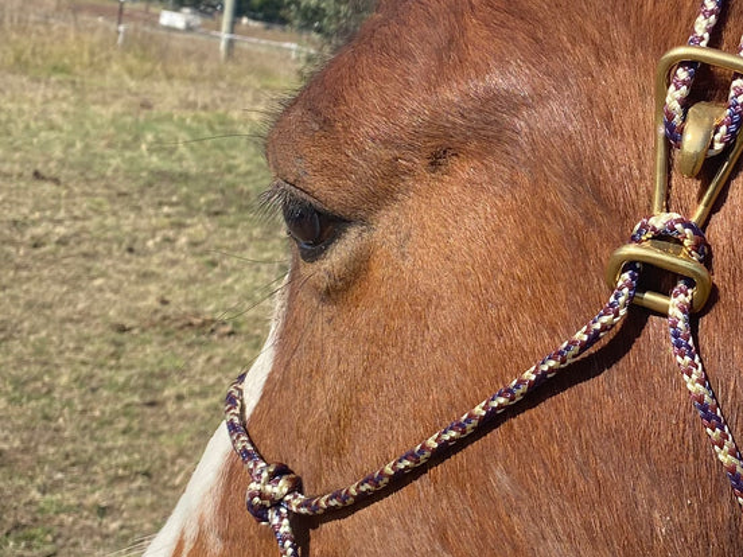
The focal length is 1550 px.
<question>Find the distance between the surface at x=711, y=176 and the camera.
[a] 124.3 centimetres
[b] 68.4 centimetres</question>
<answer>[b]</answer>
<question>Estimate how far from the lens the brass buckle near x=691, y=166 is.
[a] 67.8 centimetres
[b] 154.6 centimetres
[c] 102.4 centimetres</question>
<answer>[a]</answer>
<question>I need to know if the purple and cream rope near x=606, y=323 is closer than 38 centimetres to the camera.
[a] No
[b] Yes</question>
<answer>[a]</answer>
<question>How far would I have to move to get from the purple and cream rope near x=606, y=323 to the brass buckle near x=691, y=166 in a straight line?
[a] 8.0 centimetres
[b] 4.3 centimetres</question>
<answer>[a]</answer>
